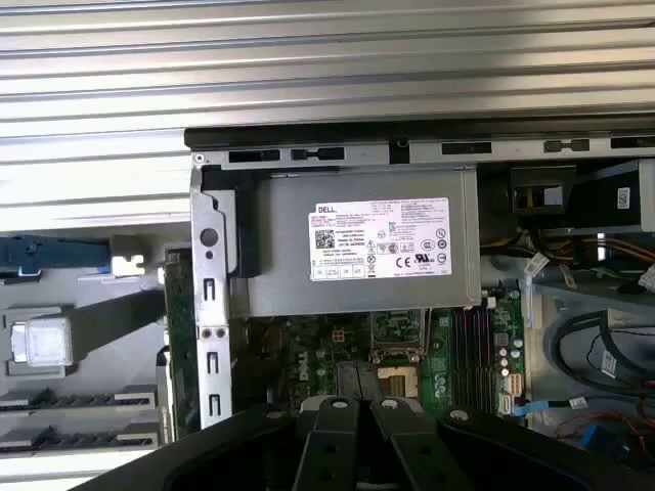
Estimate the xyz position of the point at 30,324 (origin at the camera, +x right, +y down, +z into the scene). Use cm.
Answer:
(-17.4, 4.4, 23.4)

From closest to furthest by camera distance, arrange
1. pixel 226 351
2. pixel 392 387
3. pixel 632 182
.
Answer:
pixel 226 351 < pixel 632 182 < pixel 392 387

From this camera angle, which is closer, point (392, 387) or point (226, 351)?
point (226, 351)

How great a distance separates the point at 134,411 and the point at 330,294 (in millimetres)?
263

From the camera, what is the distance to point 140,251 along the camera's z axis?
0.371m

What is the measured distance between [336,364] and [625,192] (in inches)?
9.88

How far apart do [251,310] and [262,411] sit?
0.117 meters

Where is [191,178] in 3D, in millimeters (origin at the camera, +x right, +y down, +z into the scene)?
(-70, -37, 209)

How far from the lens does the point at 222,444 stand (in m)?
0.092

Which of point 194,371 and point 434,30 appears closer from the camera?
point 194,371

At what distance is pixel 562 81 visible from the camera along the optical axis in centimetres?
37.1

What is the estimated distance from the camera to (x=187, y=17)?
1.226 feet

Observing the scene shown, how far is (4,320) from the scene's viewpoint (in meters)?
0.363

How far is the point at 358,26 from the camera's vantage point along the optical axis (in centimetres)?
37.3

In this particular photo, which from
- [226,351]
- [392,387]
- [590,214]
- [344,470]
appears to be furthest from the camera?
[392,387]

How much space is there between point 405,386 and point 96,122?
37.7cm

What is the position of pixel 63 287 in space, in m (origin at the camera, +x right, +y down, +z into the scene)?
(-0.244, 0.035, 0.370)

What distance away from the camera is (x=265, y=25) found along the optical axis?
37.4 centimetres

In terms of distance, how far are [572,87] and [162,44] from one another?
38.4 cm

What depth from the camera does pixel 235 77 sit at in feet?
1.230

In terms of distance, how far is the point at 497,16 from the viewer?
370 mm

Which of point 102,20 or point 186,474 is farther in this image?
point 102,20

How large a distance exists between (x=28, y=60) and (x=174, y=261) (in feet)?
0.826
